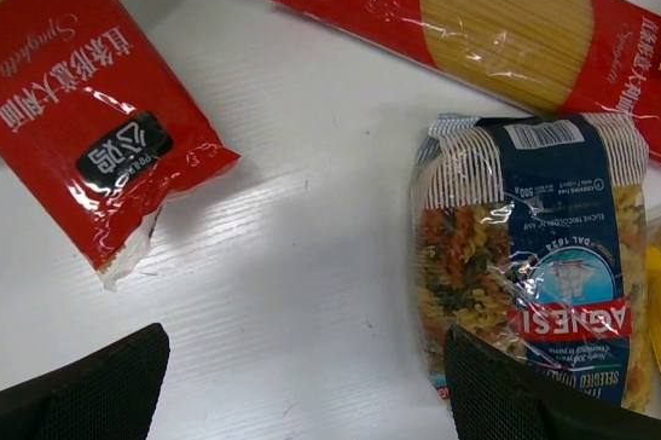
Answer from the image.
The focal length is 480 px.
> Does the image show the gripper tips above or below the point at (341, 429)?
above
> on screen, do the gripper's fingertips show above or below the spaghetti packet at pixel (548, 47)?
below
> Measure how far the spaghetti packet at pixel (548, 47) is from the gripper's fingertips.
246 millimeters
